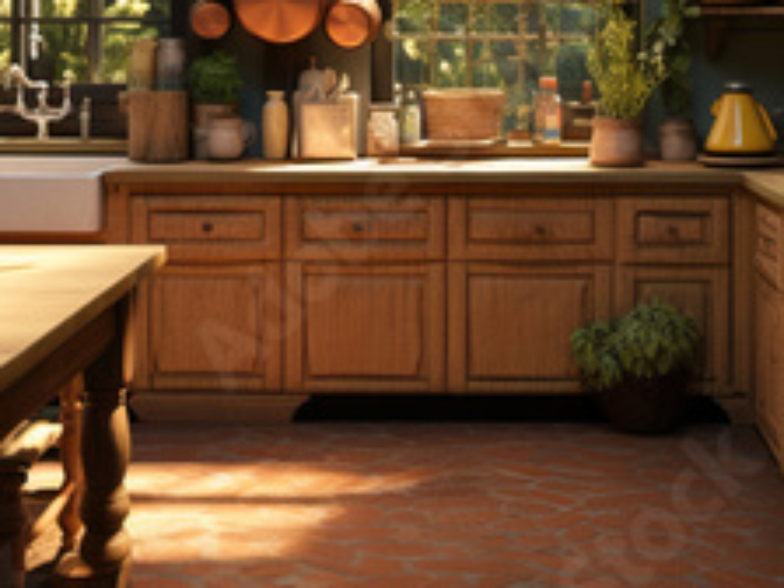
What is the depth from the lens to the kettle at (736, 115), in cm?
556.4
